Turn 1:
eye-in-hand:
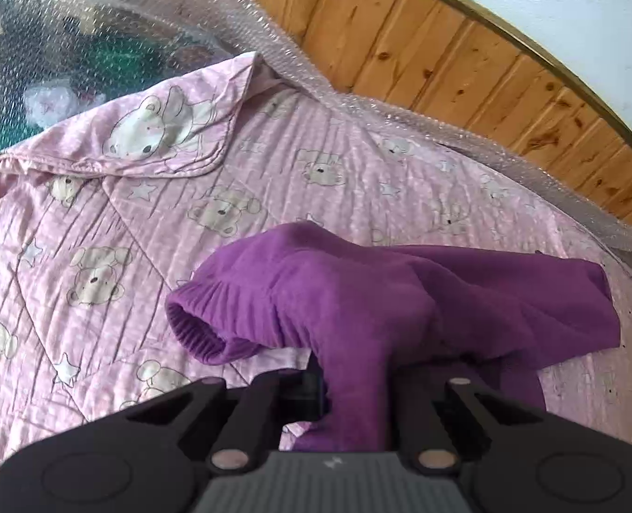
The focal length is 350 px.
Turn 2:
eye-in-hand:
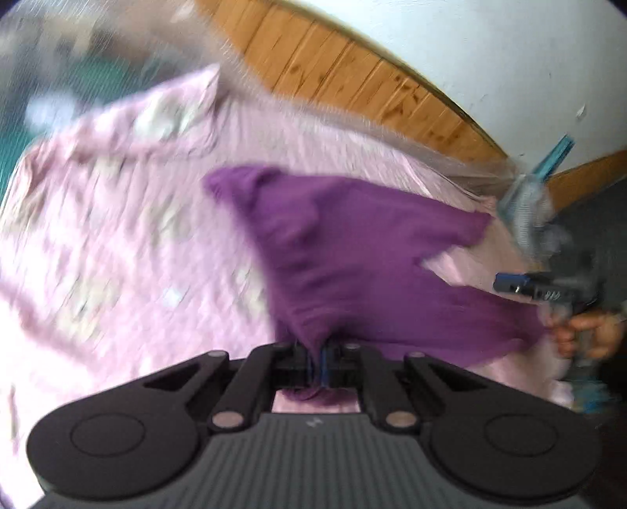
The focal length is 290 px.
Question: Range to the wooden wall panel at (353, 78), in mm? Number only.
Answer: 537

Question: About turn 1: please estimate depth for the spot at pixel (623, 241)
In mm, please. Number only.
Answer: 535

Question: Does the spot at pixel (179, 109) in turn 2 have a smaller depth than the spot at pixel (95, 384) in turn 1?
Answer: no

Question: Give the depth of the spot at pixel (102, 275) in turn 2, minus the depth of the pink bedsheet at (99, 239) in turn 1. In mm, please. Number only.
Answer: -61

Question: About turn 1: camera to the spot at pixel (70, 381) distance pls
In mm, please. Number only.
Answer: 202

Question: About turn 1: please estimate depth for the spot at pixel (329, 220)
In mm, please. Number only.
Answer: 354

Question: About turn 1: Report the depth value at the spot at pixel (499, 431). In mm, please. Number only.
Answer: 60

